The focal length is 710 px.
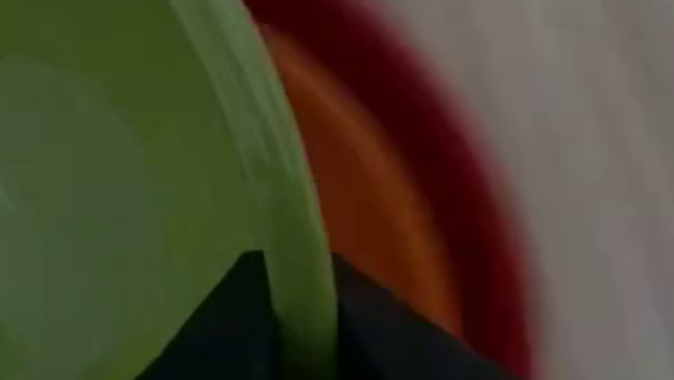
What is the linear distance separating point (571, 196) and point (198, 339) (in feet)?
0.747

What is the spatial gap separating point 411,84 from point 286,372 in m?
0.110

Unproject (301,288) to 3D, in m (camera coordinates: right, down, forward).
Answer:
(-0.005, 0.012, 0.088)

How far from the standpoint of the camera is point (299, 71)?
0.194 meters

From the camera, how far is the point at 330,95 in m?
0.193

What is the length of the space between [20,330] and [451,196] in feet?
0.352

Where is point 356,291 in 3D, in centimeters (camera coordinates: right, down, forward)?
(0.2, 1.3, 9.2)

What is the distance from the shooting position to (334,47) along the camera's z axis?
0.190m

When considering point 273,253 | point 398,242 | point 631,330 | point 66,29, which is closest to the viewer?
point 273,253

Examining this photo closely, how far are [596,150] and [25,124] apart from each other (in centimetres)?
21.2

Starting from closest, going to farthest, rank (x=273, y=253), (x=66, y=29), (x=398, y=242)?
(x=273, y=253) → (x=66, y=29) → (x=398, y=242)

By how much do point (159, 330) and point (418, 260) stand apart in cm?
8.1

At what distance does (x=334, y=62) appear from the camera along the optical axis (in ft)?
0.629

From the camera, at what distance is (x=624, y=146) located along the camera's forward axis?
0.910ft

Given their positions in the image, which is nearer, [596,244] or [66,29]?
[66,29]

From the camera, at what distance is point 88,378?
0.453ft

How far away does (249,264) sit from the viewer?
99 mm

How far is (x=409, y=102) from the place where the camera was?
0.185 metres

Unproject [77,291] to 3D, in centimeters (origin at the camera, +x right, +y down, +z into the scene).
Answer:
(-5.2, 2.1, 13.8)

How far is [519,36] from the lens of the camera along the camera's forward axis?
28.1 cm

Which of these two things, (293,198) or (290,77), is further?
(290,77)

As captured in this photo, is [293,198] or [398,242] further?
[398,242]
